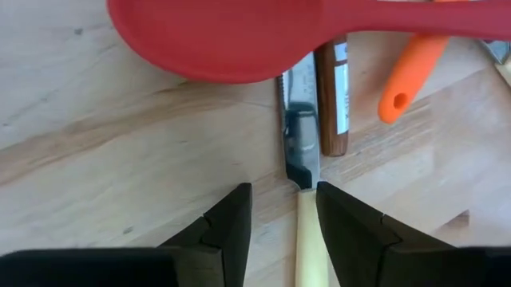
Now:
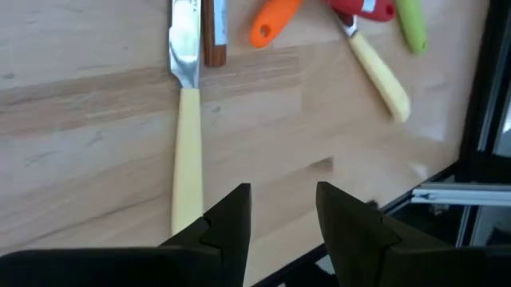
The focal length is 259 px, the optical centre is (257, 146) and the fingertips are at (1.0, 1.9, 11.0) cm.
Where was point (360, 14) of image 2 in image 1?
out of view
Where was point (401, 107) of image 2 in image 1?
out of view
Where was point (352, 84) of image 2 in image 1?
[499, 118]
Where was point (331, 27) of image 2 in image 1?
[474, 53]
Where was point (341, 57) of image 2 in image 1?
[485, 89]
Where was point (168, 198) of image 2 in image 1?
out of view
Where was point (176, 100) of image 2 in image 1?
[294, 202]
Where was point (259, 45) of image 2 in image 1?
[391, 120]
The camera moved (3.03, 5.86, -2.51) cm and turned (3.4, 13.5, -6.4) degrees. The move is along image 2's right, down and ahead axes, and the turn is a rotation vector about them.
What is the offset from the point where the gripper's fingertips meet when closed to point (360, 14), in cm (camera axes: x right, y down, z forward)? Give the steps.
Same point in image 1: out of view, so can't triangulate
Depth: about 16.8 cm
Right of the camera = (x - centre x) * depth / focal length = (360 - 257) * 16.8 / 259 = 6.7 cm
Down from the camera = (y - centre y) * depth / focal length = (14 - 146) * 16.8 / 259 = -8.6 cm
From the fingertips = (right, down, depth) - fingertips = (6.7, -8.6, 16.8) - (1.0, 1.9, 11.0) = (5.7, -10.5, 5.8) cm
Is that point where the fingertips would close? no
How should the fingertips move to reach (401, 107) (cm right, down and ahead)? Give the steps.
Same point in image 1: out of view, so can't triangulate
Depth: about 23.5 cm
Right of the camera = (x - centre x) * depth / focal length = (401 - 257) * 23.5 / 259 = 13.1 cm
Down from the camera = (y - centre y) * depth / focal length = (107 - 146) * 23.5 / 259 = -3.5 cm
From the fingertips = (right, down, depth) - fingertips = (13.1, -3.5, 23.5) - (1.0, 1.9, 11.0) = (12.1, -5.4, 12.5) cm
Is that point where the fingertips would close? no
